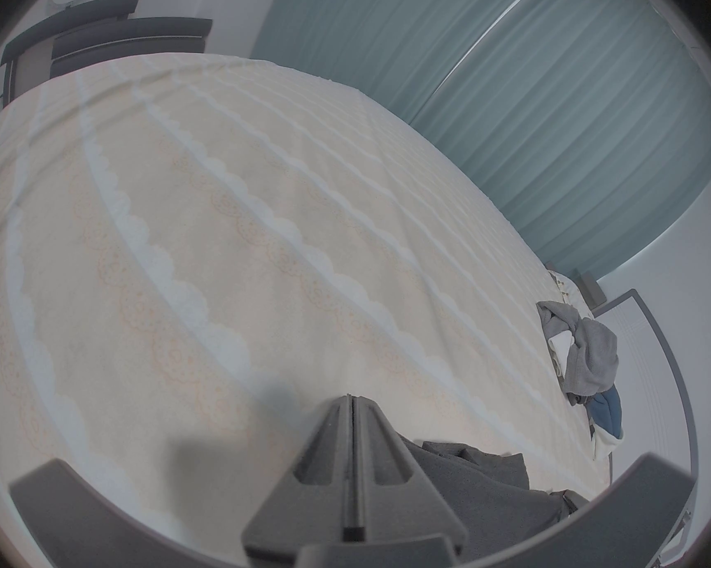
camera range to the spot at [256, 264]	11.4 cm
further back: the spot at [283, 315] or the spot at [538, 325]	the spot at [538, 325]
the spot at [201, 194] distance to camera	11.7 cm
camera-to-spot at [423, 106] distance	105.6 cm
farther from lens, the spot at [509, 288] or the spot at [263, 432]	the spot at [509, 288]
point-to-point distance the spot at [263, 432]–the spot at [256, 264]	8.6 cm
